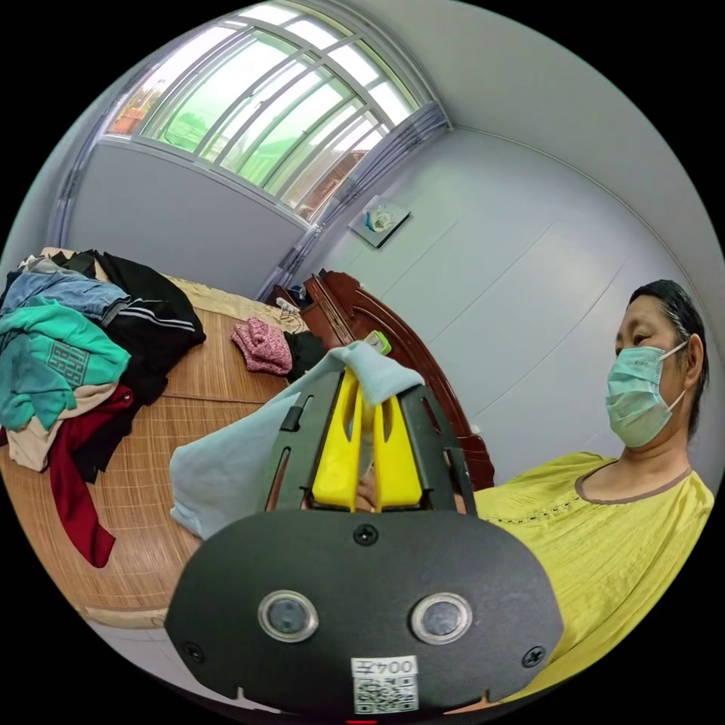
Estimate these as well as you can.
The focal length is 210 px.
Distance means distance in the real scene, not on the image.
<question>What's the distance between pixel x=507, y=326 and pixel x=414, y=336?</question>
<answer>approximately 0.68 meters</answer>
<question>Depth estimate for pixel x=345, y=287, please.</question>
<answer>approximately 2.11 meters</answer>
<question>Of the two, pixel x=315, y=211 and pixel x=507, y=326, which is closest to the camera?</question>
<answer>pixel x=507, y=326</answer>
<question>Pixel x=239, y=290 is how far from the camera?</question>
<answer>approximately 2.33 meters</answer>
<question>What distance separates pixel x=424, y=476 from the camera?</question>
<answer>approximately 0.07 meters</answer>
